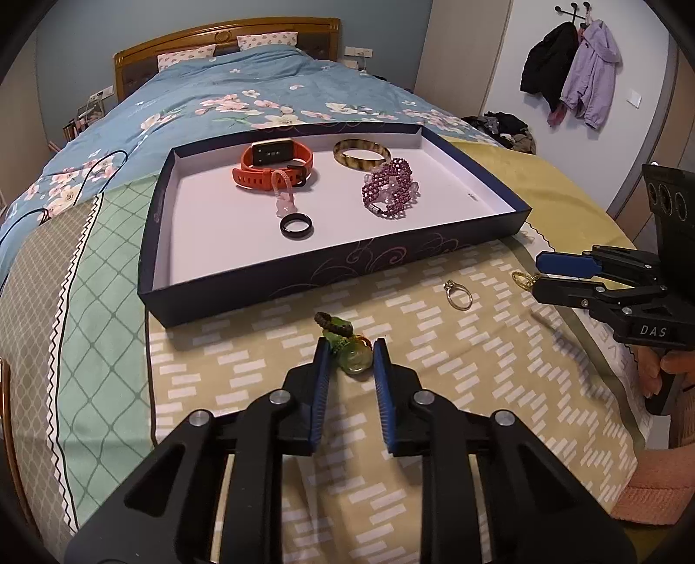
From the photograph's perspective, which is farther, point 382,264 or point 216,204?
point 216,204

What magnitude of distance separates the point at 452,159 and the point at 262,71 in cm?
147.0

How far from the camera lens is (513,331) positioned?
15.1 cm

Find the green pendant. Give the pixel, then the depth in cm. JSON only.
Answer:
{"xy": [354, 358], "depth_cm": 12.2}

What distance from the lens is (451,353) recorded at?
5.39 inches

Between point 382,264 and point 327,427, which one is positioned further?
point 382,264

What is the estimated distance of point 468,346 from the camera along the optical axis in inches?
5.55

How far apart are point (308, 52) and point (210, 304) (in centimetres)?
220.1

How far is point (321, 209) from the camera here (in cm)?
20.0

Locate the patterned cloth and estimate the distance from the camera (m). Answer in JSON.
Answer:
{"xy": [478, 369], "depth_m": 0.132}

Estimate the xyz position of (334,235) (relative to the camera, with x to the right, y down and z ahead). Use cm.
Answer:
(-1.1, -3.0, 18.3)

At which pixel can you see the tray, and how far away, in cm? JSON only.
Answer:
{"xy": [269, 286], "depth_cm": 13.4}

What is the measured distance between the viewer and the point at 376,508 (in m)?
0.083

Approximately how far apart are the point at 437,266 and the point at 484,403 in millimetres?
97

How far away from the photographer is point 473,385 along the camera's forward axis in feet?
0.411

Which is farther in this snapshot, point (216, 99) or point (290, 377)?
point (216, 99)

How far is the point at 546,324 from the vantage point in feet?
0.515

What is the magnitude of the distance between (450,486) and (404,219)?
18.8 cm

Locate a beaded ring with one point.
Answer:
(521,279)

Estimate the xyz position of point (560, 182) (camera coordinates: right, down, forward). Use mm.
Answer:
(397, -183, 363)

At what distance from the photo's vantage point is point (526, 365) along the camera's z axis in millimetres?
135
